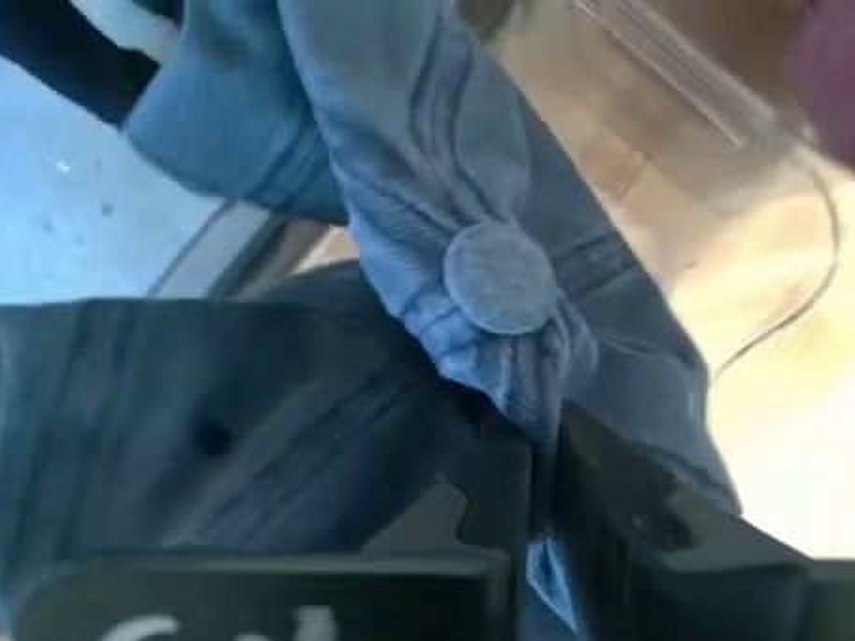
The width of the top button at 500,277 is 0.9 inches.
